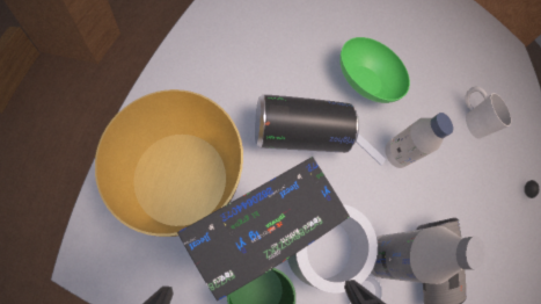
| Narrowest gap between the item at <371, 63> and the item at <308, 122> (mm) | 42 mm |
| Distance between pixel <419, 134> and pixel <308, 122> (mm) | 147 mm |
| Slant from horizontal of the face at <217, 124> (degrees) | 82 degrees |
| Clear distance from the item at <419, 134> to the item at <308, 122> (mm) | 76 mm |
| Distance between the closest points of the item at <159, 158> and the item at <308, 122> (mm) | 30 mm |
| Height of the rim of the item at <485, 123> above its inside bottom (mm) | 72 mm |
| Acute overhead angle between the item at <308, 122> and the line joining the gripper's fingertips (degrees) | 2 degrees |
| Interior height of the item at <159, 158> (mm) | 81 mm |
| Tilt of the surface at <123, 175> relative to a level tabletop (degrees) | 74 degrees |
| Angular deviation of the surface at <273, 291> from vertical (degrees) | 90 degrees |
